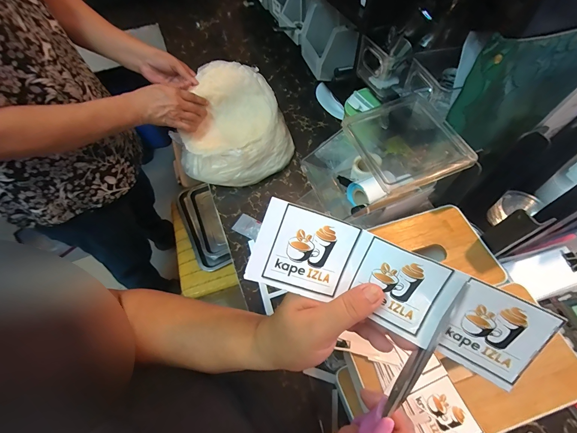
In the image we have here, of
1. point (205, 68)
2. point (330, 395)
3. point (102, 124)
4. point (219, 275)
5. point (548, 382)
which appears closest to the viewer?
point (548, 382)

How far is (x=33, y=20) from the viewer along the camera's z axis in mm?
512

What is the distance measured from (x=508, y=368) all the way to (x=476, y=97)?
1.006 feet

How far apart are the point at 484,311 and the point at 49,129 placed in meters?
0.616

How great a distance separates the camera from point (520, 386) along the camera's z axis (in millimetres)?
300

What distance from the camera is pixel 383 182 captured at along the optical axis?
35.5cm

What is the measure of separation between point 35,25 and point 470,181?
2.672 ft

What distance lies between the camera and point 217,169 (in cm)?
59.2

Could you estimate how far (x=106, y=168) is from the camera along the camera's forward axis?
2.024 feet

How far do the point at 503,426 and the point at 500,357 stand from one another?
17.4 centimetres

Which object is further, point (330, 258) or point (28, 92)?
point (28, 92)

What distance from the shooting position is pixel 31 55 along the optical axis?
472mm

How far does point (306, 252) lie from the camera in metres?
0.196

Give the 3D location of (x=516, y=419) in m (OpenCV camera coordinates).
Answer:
(0.230, 0.205, 0.286)

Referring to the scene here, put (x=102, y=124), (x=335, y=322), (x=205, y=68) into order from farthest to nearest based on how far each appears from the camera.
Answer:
1. (x=205, y=68)
2. (x=102, y=124)
3. (x=335, y=322)

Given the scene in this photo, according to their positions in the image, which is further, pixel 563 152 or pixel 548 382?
pixel 563 152

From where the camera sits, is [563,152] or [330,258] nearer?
[330,258]

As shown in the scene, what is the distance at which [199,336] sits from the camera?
0.245 meters

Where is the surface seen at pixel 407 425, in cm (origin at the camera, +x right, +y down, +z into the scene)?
(9.1, 16.1, 21.8)

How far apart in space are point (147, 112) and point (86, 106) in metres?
0.100

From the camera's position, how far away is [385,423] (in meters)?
0.201

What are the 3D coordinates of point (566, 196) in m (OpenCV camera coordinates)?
(0.375, -0.026, 0.383)

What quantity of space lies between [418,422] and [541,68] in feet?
1.383
